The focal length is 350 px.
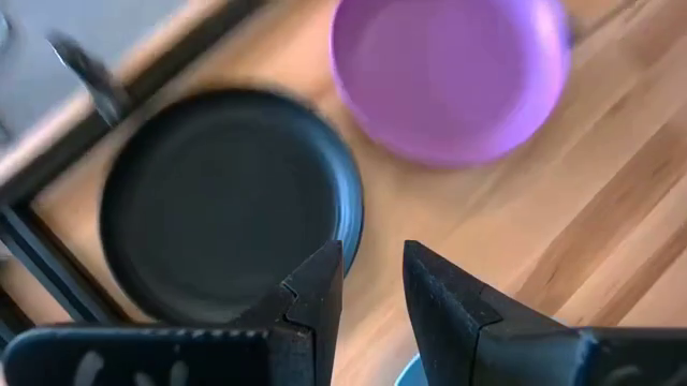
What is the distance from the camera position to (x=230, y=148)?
0.936 ft

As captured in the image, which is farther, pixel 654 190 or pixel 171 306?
pixel 654 190

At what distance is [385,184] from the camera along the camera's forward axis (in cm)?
29.7

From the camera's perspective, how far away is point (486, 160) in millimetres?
277

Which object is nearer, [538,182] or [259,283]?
[259,283]

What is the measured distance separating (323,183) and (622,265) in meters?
0.27

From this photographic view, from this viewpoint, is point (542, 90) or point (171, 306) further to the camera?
point (542, 90)

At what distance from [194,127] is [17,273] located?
0.17 m

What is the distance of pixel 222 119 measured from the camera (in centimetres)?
28.3

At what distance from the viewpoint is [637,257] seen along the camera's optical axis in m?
0.30

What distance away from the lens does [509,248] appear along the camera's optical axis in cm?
29.7

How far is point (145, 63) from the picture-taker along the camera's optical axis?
0.28 m

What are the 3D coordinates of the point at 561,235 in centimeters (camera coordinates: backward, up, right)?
(-30.0, -3.4, 18.8)

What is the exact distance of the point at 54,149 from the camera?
10.72 inches

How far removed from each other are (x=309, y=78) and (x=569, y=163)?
0.24 meters

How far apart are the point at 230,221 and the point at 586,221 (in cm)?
30.6

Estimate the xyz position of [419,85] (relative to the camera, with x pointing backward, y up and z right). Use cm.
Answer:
(-30.4, 9.7, 6.4)
